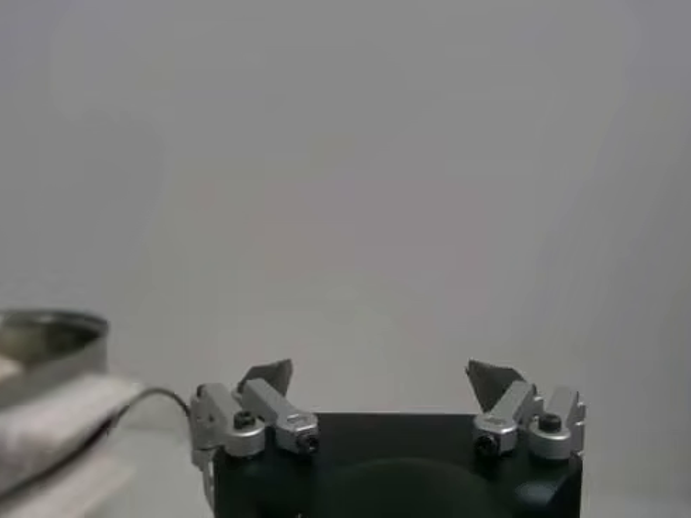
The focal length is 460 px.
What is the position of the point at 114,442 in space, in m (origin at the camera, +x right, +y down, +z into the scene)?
(-0.327, 0.260, 0.657)

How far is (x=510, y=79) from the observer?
0.48 meters

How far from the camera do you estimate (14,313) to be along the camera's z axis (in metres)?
0.47

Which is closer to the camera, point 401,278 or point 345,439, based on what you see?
point 345,439

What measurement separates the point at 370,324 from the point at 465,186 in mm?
195

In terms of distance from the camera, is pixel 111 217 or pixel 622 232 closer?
pixel 622 232

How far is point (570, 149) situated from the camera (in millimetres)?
471

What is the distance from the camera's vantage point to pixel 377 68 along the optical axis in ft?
1.71

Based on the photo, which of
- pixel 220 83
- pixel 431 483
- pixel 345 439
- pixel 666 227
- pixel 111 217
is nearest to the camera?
pixel 431 483

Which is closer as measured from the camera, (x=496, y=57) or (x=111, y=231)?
(x=496, y=57)

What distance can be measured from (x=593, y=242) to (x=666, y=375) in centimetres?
15.9

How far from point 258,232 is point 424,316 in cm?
23.3

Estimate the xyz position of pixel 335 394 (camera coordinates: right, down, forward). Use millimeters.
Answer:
(-12, 171, 579)

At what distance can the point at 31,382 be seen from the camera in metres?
0.29

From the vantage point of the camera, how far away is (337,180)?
0.55 m

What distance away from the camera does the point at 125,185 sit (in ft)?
2.13

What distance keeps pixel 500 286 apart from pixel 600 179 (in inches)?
5.93

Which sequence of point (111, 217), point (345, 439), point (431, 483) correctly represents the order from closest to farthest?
point (431, 483) < point (345, 439) < point (111, 217)

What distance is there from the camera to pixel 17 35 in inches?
26.77

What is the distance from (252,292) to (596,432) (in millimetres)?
437

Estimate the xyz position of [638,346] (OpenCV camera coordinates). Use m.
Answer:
(0.310, 0.093, 0.474)

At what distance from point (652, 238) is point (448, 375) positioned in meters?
0.26

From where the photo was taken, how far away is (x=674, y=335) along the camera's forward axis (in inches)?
18.22
